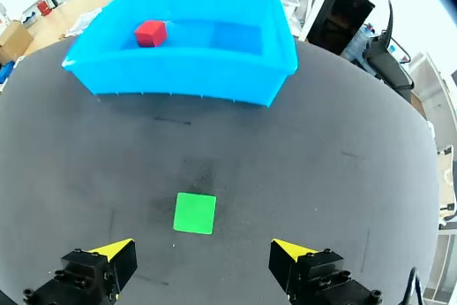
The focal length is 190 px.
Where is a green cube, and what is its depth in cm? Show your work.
Location: (195, 212)
Opposite edges: (192, 233), (197, 193)
Span in pixels = √((197 − 192)² + (233 − 193)²) = 40 px
Real span ≈ 2.9 cm
Distance = focal length × real span ÷ span in pixels = 190 × 2.9 ÷ 40 = 13.8 cm
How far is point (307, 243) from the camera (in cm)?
15.7
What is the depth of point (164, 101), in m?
0.18
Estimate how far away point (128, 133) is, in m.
0.17
